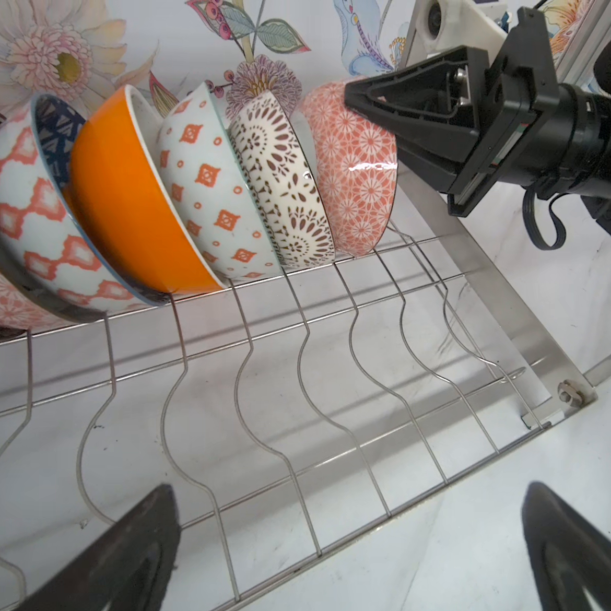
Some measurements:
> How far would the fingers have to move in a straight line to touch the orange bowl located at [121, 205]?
~0.158 m.
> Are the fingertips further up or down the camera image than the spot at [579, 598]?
Up.
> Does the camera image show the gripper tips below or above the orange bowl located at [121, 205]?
Below.
